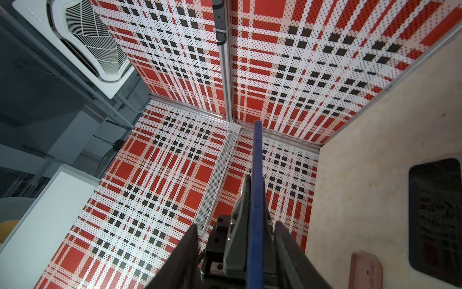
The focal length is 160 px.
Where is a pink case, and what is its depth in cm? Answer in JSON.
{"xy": [366, 270], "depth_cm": 30.9}
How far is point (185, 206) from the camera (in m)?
0.719
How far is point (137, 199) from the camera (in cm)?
73.6
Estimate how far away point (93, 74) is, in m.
1.737
